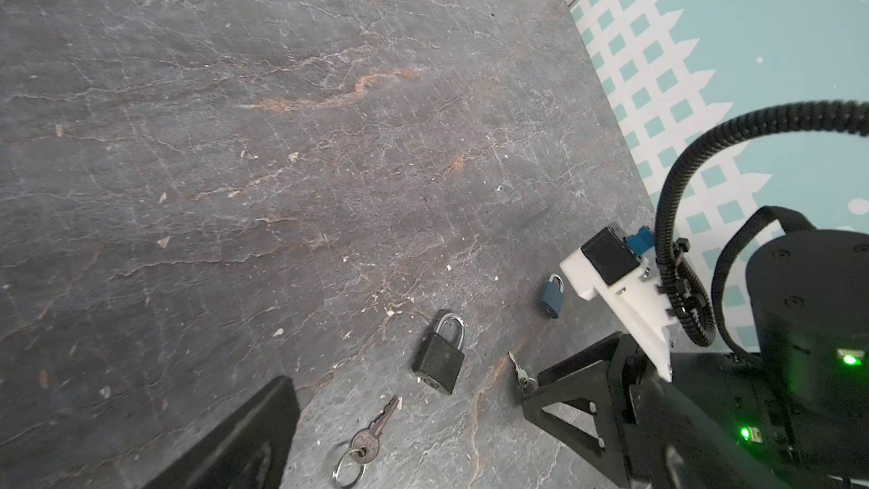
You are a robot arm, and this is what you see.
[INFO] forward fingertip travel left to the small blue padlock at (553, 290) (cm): 21.2
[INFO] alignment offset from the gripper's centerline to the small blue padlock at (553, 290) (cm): 9.3 right, then 14.4 down
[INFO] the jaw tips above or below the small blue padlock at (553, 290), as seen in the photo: below
